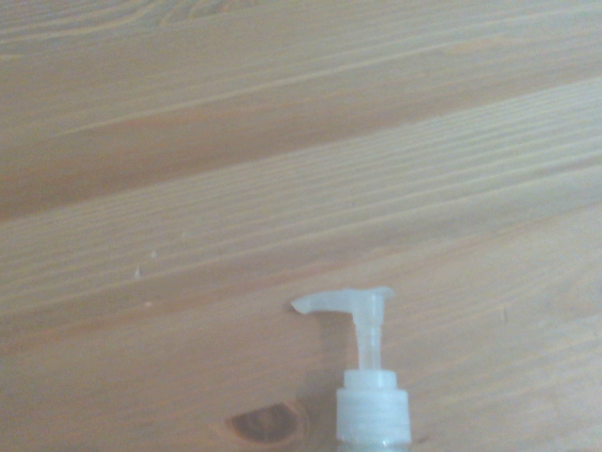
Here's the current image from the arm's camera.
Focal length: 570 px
How far is the dark knot at column 267, row 424 from me, looking through this camera? Use centimeters.

23.1 centimetres.

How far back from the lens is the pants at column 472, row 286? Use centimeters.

No pants in view, so I can't say.

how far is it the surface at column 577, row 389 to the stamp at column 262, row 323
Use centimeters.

The camera can't see the stamp from here.

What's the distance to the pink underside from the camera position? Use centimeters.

There isn't a pink underside in this view.

In three-dimensional space, how far apart are the pump at column 361, row 356 and the surface at column 378, row 360? Use centimeters.

0.7 centimetres.

